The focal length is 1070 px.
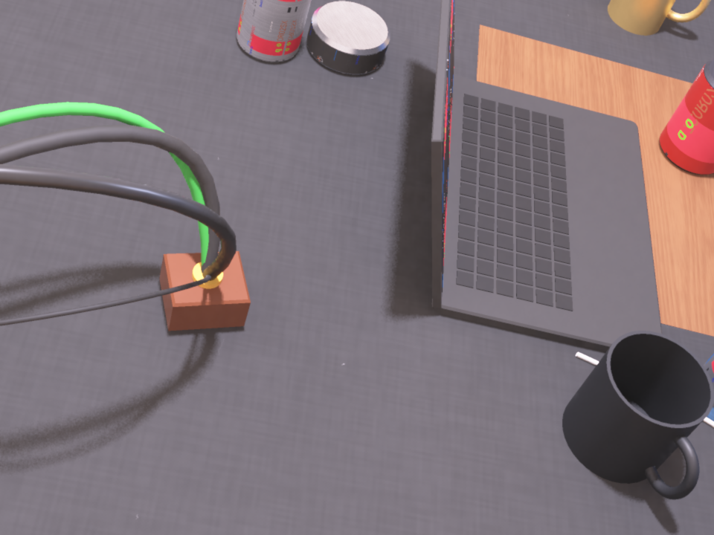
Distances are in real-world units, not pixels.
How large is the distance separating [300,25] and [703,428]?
0.548 m

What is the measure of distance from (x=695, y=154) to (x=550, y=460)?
428 millimetres

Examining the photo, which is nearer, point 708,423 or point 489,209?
point 708,423

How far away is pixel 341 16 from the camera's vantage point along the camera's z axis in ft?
3.706

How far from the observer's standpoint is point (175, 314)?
0.855 metres

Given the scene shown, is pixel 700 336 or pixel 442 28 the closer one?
pixel 442 28

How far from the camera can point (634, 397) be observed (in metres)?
0.937

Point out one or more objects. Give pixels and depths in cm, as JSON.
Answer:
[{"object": "laptop", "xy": [537, 212], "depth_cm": 104.8}]

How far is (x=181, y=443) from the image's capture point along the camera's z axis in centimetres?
81.3

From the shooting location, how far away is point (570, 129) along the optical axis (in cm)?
114.1

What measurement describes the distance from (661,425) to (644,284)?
0.233 m

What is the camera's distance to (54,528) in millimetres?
748

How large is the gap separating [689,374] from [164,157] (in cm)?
50.1

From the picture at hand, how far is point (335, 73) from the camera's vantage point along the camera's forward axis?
1125 mm

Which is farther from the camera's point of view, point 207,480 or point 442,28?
point 442,28

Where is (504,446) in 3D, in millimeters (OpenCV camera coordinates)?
(121, 148, 882)

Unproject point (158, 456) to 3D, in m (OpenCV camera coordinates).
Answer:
(-0.149, 0.141, 0.801)

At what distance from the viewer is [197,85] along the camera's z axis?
1062 mm
